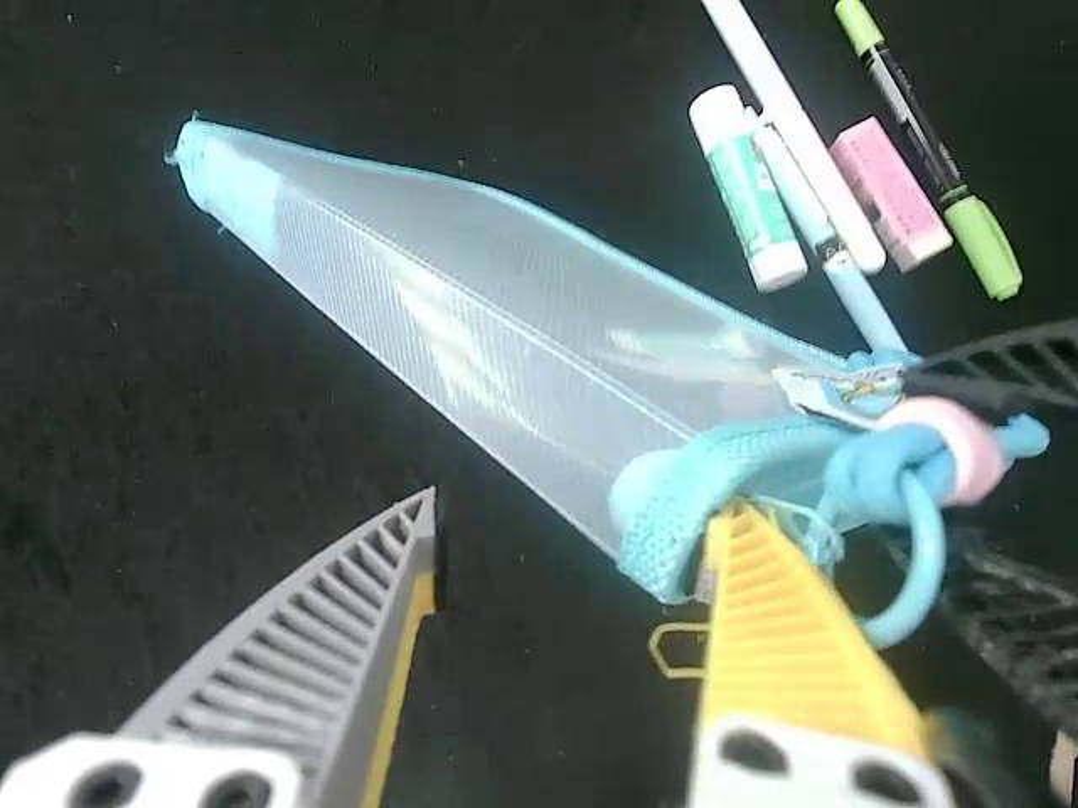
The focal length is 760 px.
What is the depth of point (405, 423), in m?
0.277
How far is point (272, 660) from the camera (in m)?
0.091
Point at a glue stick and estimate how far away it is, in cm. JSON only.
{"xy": [750, 189], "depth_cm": 26.2}
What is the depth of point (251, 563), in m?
0.273
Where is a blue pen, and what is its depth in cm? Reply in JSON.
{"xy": [846, 283], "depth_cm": 26.1}
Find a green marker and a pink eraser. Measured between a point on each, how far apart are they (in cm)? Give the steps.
Green marker: pixel (927, 142), depth ≈ 27.0 cm
Pink eraser: pixel (891, 192), depth ≈ 26.2 cm
Offset in the image plane ≈ 2.5 cm
Depth offset = 27.0 − 26.2 = 0.8 cm
Total distance = √(offset in the image plane² + depth offset²) = √(2.5² + 0.8²) = 2.6 cm
